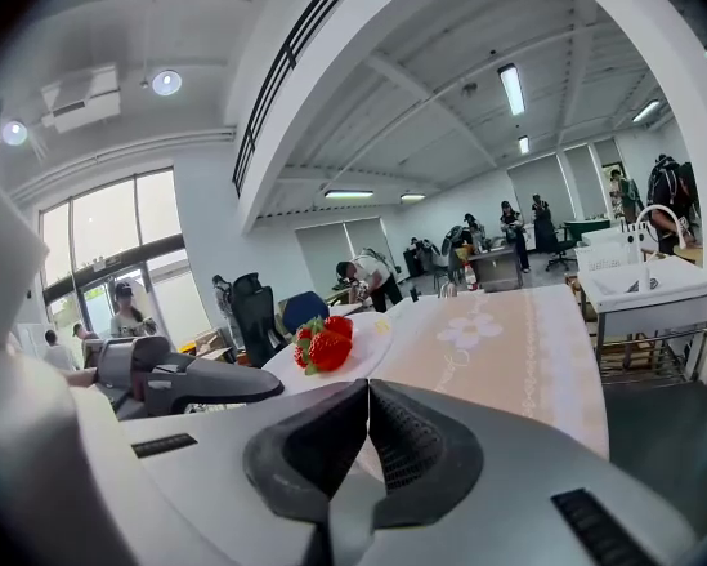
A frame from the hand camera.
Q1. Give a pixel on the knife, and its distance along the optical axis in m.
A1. can't see any knife

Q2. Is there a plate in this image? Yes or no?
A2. yes

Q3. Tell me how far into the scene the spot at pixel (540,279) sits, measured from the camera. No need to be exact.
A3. approx. 2.6 m

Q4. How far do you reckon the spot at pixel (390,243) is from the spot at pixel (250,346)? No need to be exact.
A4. approx. 5.0 m

